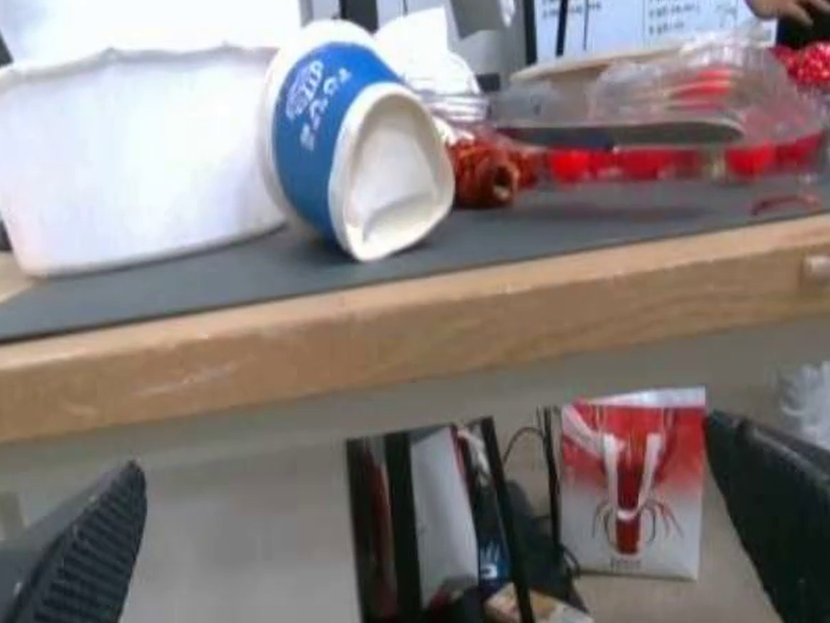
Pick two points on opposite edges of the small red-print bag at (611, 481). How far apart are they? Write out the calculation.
True span ≈ 28.7 cm
Edges: (560, 480), (704, 484)
Span in the image = √((704 − 560)² + (484 − 480)²) = 144 px
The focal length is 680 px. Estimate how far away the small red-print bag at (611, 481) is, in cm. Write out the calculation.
Depth = focal length × true span ÷ span in the image = 680 × 28.7 ÷ 144 = 135.5 cm
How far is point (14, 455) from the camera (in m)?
0.247
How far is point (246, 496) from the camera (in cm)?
94.1
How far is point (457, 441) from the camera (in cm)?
122.5
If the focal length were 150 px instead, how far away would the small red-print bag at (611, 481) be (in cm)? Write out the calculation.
Depth = focal length × true span ÷ span in the image = 150 × 28.7 ÷ 144 = 29.9 cm
